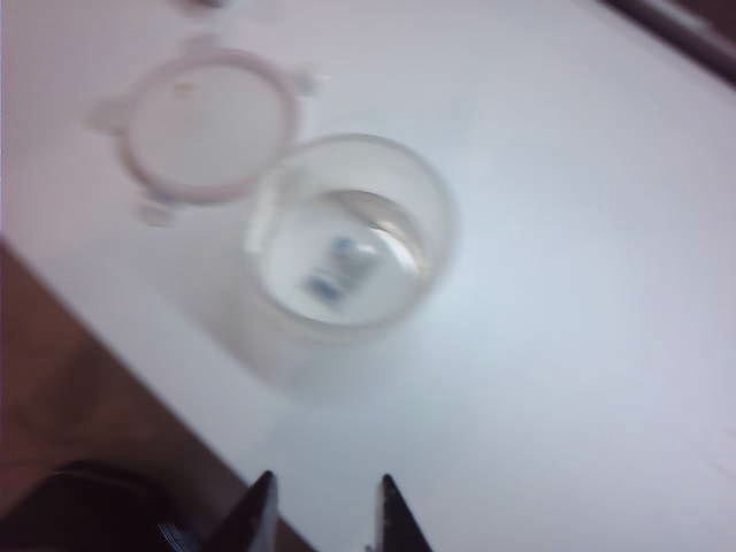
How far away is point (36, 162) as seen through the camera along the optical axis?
46.4 cm

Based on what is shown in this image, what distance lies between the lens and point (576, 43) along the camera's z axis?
527mm

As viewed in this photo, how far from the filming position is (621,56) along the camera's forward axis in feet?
1.713

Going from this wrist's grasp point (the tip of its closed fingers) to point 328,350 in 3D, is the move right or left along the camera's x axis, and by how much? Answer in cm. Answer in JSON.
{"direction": "left", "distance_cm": 2.8}

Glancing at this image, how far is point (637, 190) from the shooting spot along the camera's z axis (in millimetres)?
472

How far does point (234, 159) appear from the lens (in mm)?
467

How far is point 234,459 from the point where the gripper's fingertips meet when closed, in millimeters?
316

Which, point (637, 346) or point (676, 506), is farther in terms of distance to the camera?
point (637, 346)

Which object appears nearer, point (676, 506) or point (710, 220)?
point (676, 506)

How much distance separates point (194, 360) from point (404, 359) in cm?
16.3

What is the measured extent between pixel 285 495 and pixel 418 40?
431 millimetres

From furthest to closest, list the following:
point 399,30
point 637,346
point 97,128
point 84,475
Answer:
point 84,475, point 399,30, point 97,128, point 637,346

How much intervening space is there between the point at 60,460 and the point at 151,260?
2.841 ft

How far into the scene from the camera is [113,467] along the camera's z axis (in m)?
1.056

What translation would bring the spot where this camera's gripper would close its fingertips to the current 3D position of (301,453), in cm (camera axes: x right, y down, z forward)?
(-4.5, 9.5, 28.9)

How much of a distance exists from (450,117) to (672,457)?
33.8cm

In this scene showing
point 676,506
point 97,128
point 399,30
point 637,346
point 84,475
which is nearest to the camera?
point 676,506

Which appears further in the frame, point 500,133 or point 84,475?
point 84,475

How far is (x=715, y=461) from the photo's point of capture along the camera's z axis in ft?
1.297

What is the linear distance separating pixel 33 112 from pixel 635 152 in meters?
0.556

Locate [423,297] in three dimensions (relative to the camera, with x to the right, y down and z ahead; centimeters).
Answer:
(4.1, 1.9, 43.0)

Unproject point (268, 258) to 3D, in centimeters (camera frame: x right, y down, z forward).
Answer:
(-8.9, -1.4, 43.7)

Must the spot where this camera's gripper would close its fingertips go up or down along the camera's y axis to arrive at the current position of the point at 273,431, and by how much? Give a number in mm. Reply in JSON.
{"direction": "down", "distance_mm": 80}

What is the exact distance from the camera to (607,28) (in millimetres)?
534

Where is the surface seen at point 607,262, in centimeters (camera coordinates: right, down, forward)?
(19.8, -1.0, 44.7)

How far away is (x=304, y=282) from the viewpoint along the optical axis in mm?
430

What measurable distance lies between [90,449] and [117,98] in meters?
0.849
